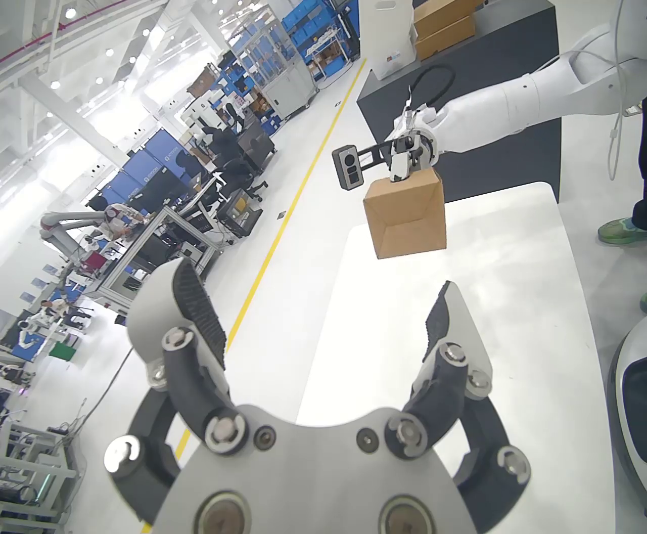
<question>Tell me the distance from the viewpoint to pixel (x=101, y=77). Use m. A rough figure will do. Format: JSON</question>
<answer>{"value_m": 5.8}</answer>
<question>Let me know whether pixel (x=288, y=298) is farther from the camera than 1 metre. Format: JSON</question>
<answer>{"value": true}</answer>
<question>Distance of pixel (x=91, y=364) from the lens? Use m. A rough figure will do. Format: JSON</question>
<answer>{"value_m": 4.1}</answer>
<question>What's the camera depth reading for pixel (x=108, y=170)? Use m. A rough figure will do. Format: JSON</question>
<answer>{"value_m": 6.2}</answer>
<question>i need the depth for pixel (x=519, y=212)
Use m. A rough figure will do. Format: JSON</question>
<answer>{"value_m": 0.6}</answer>
